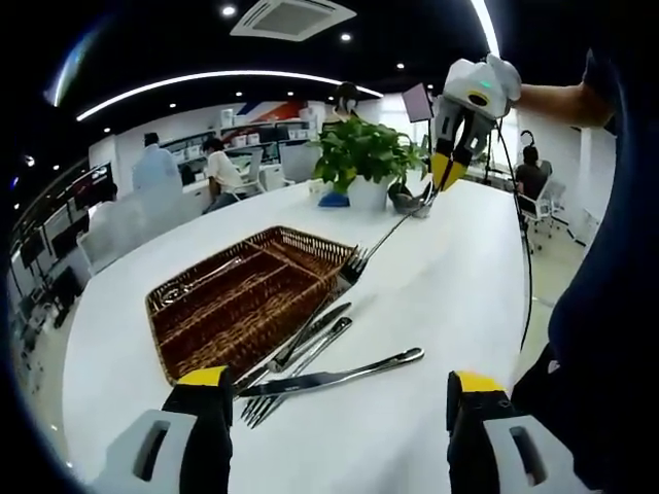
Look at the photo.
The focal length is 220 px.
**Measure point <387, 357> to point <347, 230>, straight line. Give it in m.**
The distance is about 0.39 m.

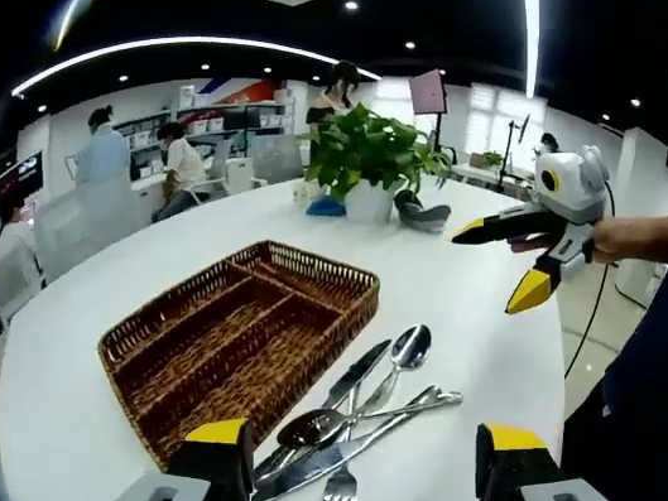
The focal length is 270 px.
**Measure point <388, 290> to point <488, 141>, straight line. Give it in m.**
The distance is about 4.76 m.

